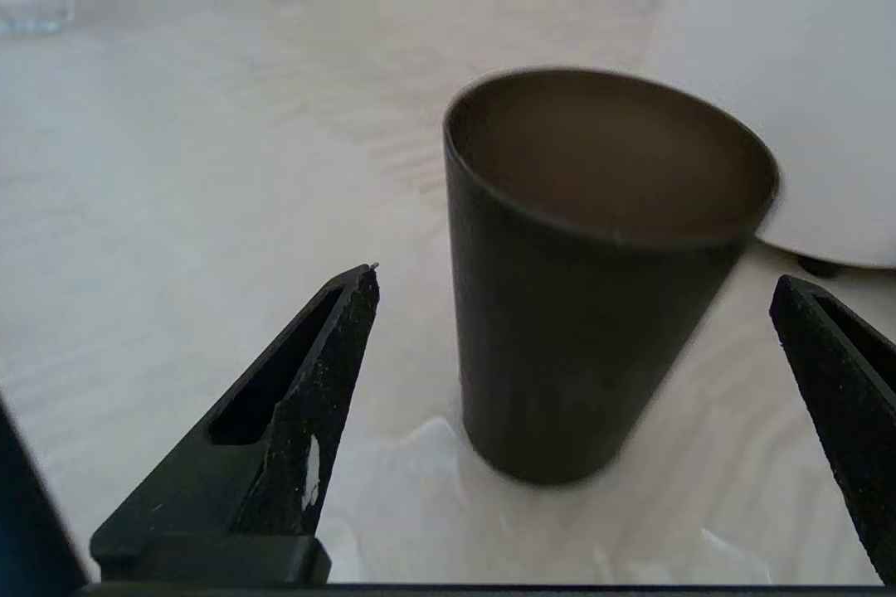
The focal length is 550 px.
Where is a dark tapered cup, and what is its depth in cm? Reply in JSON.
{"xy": [612, 179], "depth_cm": 16.6}
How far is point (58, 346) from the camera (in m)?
0.22
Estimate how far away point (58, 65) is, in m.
0.40
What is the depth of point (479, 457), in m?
0.20
